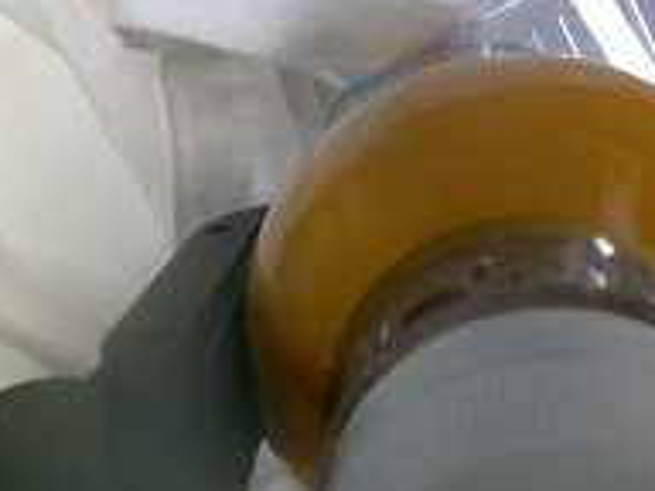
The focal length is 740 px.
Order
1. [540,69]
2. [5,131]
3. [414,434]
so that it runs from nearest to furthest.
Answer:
[414,434] < [540,69] < [5,131]

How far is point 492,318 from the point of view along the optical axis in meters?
0.065

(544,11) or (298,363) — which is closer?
(298,363)

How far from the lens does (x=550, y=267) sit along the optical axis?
2.69 inches

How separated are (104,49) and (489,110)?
137 mm

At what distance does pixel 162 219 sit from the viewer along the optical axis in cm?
19.0

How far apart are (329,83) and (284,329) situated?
0.535 feet

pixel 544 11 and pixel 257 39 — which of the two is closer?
pixel 257 39

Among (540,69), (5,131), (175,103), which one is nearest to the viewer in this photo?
(540,69)

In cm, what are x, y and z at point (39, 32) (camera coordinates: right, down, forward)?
(-8.4, -6.3, 23.0)

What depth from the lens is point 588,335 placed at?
0.199 ft

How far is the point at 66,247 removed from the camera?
289 mm

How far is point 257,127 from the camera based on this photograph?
0.653 ft

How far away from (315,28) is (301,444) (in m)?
0.087

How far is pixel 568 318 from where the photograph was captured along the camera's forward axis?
63 millimetres

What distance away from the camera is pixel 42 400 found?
74mm

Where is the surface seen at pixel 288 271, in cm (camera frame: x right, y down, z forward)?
(-0.4, 0.3, 8.1)

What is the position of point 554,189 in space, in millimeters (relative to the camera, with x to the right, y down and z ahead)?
(23, -6, 72)

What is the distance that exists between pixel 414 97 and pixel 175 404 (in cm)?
4.0

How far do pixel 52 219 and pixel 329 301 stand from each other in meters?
0.231

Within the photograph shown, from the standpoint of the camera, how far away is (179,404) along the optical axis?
76mm

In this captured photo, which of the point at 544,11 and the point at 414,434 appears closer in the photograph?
the point at 414,434
